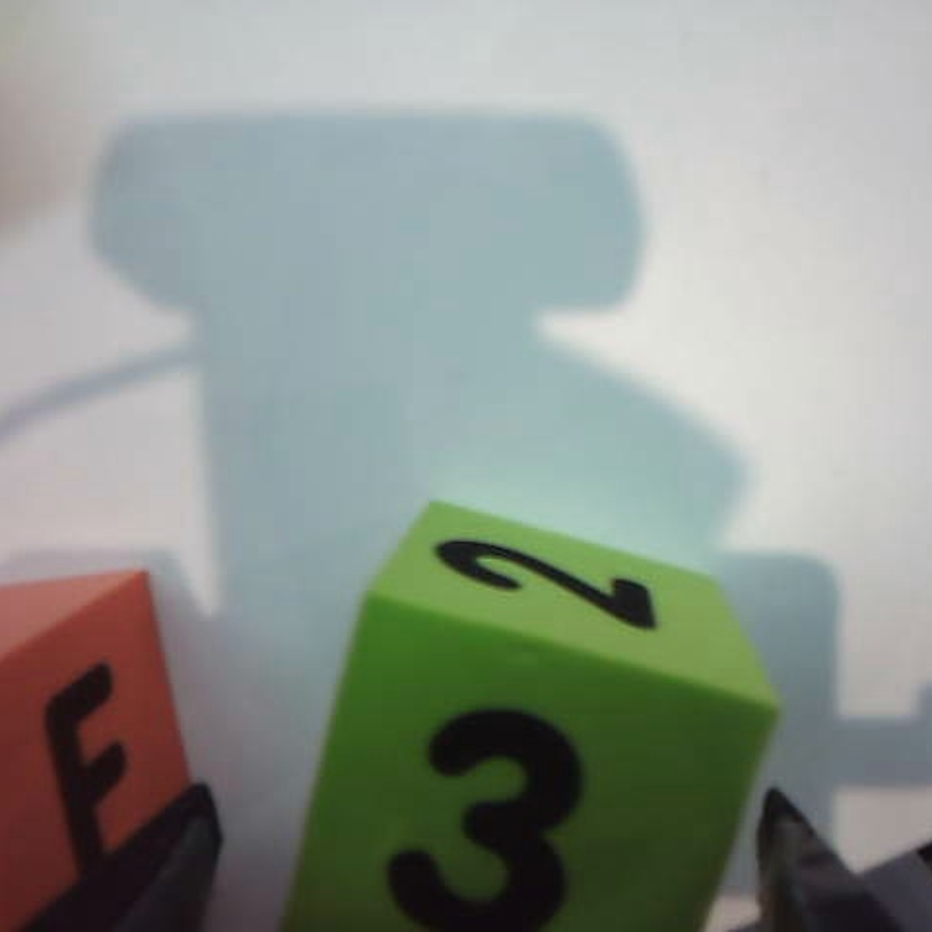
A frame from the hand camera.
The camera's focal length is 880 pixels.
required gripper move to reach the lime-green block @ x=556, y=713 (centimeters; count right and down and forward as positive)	(1, -1, 1)
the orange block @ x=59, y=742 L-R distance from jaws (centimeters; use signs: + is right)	-6
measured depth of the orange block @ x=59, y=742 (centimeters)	11
